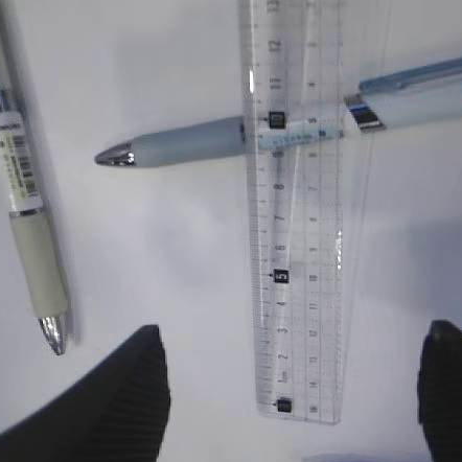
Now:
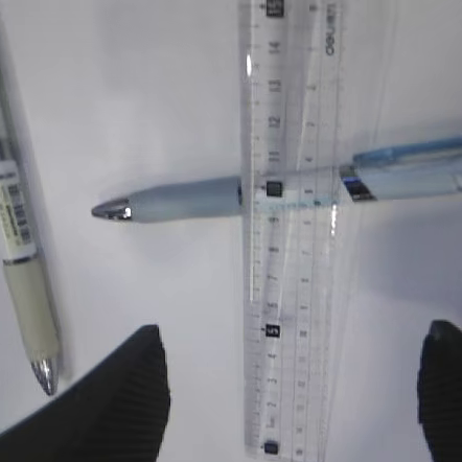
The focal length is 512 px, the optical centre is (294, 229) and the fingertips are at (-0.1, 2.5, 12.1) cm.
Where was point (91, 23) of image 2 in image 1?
out of view
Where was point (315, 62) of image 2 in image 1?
out of view
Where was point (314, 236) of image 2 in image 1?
[320, 170]
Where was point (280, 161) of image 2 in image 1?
[282, 89]
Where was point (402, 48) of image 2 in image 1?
out of view
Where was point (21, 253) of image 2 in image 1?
[27, 205]
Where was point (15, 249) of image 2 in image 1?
[20, 201]
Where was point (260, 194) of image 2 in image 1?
[263, 127]
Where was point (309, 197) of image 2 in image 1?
[314, 126]
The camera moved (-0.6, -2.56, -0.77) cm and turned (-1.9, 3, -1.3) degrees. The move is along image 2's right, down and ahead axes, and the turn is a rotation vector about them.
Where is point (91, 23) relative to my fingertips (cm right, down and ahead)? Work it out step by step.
Match in image 1: out of view, so can't triangulate
Depth by eye: about 16.7 cm
Right of the camera = (x - centre x) * depth / focal length = (91 - 294) * 16.7 / 512 = -6.6 cm
Down from the camera = (y - centre y) * depth / focal length = (23 - 229) * 16.7 / 512 = -6.7 cm
From the fingertips = (right, down, depth) - fingertips = (-6.6, -6.7, 16.7) - (-0.1, 2.5, 12.1) = (-6.5, -9.2, 4.6) cm
Between the fingers? no
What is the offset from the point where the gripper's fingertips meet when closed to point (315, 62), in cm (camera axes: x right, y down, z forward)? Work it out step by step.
Match in image 1: out of view, so can't triangulate
Depth by eye: about 14.7 cm
Right of the camera = (x - centre x) * depth / focal length = (315 - 294) * 14.7 / 512 = 0.6 cm
Down from the camera = (y - centre y) * depth / focal length = (62 - 229) * 14.7 / 512 = -4.8 cm
From the fingertips = (right, down, depth) - fingertips = (0.6, -4.8, 14.7) - (-0.1, 2.5, 12.1) = (0.7, -7.3, 2.6) cm
Between the fingers? no
